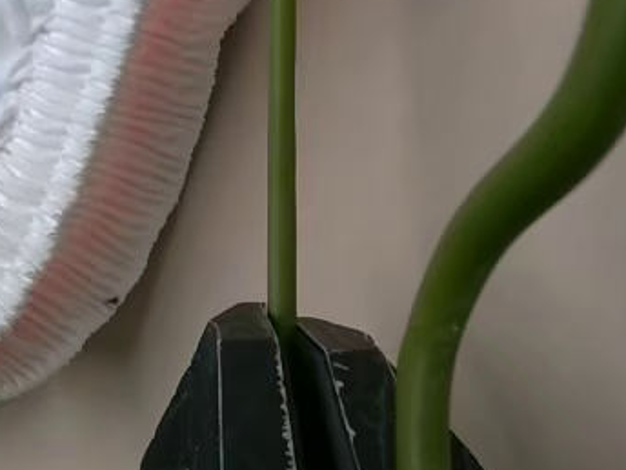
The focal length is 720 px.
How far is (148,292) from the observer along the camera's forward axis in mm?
155

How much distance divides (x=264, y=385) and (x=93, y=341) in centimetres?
10.1

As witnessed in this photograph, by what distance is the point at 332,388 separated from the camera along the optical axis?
0.07 m

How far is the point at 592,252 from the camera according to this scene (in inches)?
5.15

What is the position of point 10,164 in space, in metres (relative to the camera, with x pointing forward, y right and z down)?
(0.160, -0.069, -0.016)

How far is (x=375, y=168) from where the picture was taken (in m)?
0.14

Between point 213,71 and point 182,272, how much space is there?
0.04 meters

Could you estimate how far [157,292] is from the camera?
154 millimetres

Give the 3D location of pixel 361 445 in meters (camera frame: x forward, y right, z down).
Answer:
(0.063, 0.004, 0.018)

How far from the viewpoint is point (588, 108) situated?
0.06 meters

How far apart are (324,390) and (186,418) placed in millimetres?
14

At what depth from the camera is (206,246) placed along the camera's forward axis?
151 millimetres

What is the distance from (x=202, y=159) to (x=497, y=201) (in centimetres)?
10.4

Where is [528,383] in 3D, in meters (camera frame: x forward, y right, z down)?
(0.130, 0.038, 0.026)

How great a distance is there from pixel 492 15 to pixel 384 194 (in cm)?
3.9

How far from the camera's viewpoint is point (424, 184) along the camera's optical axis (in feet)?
0.47

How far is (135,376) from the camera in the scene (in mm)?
153
